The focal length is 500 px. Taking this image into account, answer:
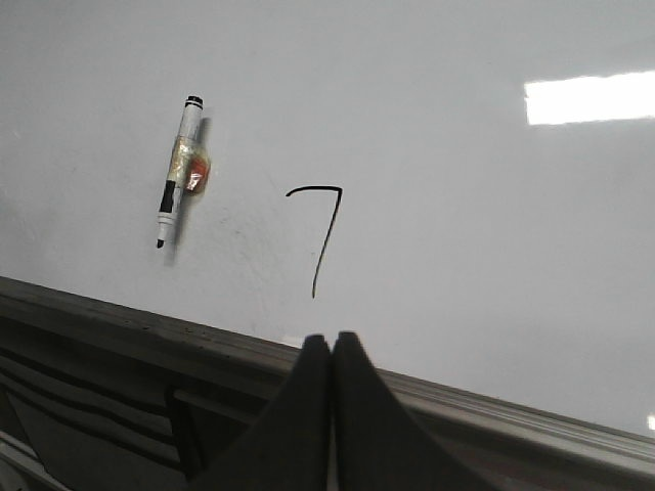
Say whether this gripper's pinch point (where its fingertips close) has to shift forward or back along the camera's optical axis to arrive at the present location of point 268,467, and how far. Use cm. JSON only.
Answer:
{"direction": "back", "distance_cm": 5.2}

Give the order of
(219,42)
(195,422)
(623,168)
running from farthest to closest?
(195,422) > (219,42) > (623,168)

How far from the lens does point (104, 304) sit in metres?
0.46

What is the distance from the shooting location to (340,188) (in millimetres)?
371

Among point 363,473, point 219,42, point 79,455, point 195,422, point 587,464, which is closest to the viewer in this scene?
point 363,473

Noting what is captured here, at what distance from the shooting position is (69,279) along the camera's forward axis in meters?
0.50

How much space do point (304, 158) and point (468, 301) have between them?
0.17 meters

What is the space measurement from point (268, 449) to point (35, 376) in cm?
74.2

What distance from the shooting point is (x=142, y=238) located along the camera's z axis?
1.511 ft

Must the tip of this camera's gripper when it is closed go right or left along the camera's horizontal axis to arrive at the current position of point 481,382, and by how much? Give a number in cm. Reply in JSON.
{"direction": "right", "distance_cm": 8.5}

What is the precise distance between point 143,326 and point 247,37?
0.898 feet

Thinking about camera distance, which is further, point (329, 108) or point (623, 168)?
point (329, 108)

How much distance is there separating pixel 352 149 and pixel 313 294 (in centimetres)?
11.1

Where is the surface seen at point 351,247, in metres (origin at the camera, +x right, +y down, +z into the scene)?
(0.014, 0.009, 0.354)

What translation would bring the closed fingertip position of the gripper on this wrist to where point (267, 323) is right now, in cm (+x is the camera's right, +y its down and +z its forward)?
(-4.8, 3.4, 25.5)

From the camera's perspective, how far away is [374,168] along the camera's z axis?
362mm

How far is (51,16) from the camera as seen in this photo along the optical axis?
2.116ft

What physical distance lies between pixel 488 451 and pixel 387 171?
19.1cm

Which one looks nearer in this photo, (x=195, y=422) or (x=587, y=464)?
(x=587, y=464)

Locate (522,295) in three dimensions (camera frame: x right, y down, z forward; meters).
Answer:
(0.110, 0.035, 0.291)

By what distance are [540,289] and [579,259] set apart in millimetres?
27

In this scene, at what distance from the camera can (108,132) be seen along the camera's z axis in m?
0.52

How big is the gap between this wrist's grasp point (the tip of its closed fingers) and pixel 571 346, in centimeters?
20.3

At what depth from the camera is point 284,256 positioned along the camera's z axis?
380 mm

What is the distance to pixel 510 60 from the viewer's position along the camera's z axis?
0.33 m

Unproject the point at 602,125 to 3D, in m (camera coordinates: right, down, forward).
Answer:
(0.158, -0.064, 0.295)
